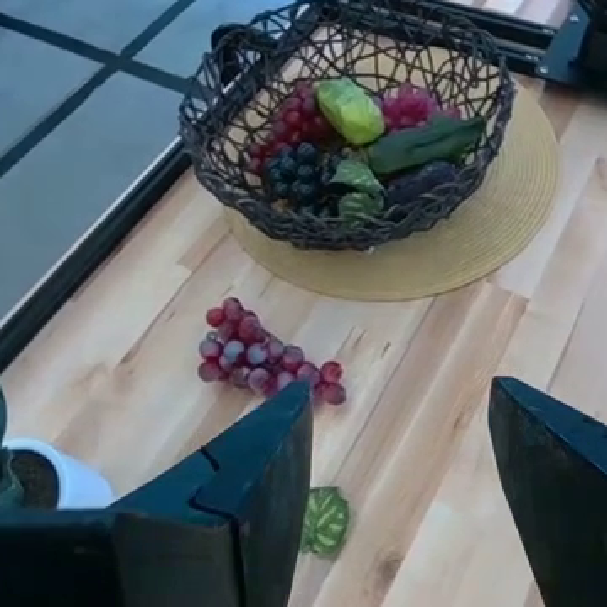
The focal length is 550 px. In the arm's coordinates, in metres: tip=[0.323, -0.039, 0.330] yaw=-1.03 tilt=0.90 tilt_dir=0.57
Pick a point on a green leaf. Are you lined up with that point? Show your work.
Green leaf: at (327, 516)
Spot straight below the gripper: (384, 577)
Error right in the picture ≈ -0.042 m
Error up in the picture ≈ 0.041 m
Picture right, in the arm's axes = (cos(yaw), sin(yaw)) = (cos(-1.03), sin(-1.03)) = (0.515, -0.857)
Picture up, in the arm's axes = (-sin(yaw), cos(yaw)) = (0.857, 0.515)
Move = error right × picture right + error up × picture up = -0.042 × (0.515, -0.857) + 0.041 × (0.857, 0.515) = (0.014, 0.057) m
Goal = tip + move = (0.323, -0.039) + (0.014, 0.057) = (0.337, 0.018) m
Length of the move = √(0.014² + 0.057²) = 0.059 m
Lined up (within 0.02 m)? 0.059 ≥ 0.02, so no
